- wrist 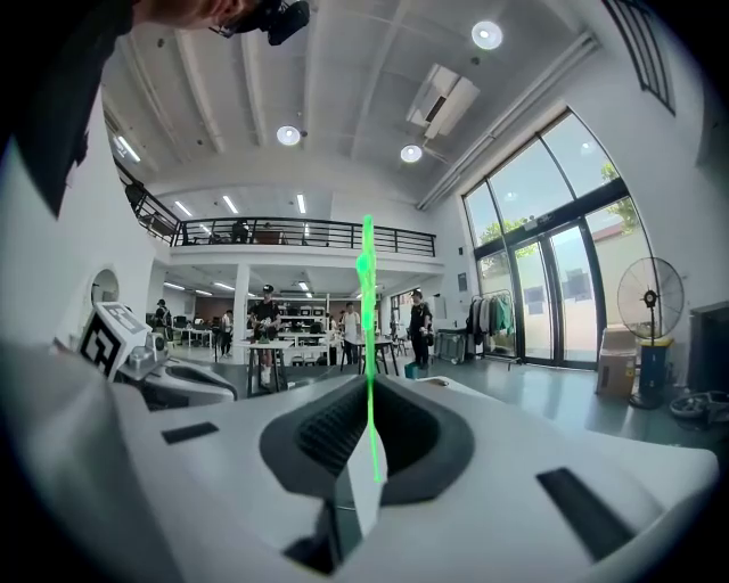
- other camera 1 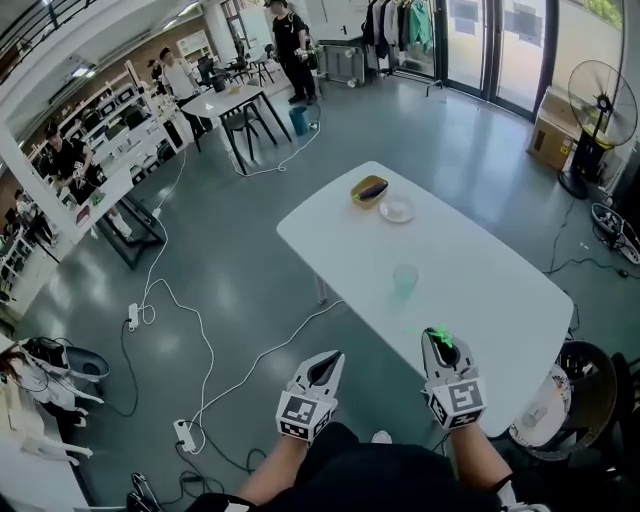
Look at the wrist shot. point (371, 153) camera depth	4.7 m.
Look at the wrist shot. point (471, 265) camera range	4.1 m.
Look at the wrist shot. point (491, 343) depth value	3.8 m.
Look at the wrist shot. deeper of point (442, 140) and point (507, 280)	Point (442, 140).
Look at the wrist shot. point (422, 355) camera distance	3.7 m.
